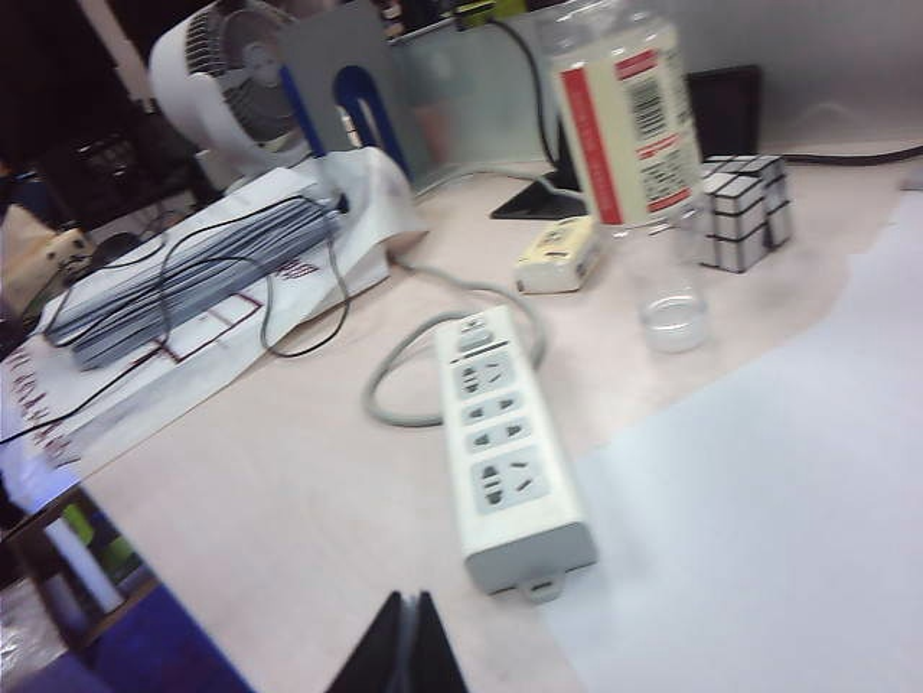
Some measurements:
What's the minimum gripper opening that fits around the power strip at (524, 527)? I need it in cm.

5.3 centimetres

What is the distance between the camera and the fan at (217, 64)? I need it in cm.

91.4 centimetres

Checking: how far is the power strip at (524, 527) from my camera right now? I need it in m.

0.277 metres

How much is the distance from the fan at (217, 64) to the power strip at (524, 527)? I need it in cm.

87.3 centimetres

